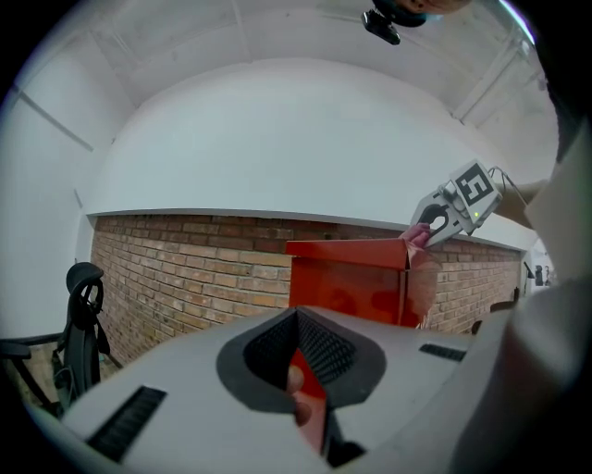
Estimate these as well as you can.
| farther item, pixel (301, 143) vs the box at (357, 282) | Pixel (301, 143). |
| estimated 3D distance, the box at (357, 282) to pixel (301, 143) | 60.3 centimeters. |
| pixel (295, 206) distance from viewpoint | 48.9 centimeters. |
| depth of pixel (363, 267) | 13.7 centimeters. |
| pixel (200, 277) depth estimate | 58.3 centimeters. |
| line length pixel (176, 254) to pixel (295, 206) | 67.5 centimeters. |
